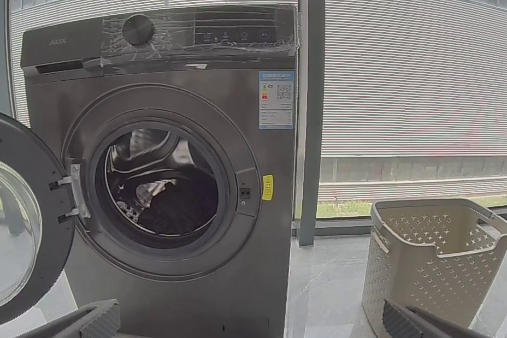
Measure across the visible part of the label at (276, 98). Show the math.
Physical span ≈ 10.7 cm
Edges: (276, 128), (277, 71)
Span in the image = sqrt((277 - 276)^2 + (128 - 71)^2) = 57 px
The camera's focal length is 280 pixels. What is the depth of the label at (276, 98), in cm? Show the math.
Distance from the camera = focal length * physical span / span in the image = 280 * 10.7 / 57 = 52.6 cm
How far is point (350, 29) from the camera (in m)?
1.05
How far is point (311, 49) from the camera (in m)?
0.97
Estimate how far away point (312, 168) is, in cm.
108.8
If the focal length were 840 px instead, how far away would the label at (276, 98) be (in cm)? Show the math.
Distance from the camera = focal length * physical span / span in the image = 840 * 10.7 / 57 = 157.7 cm
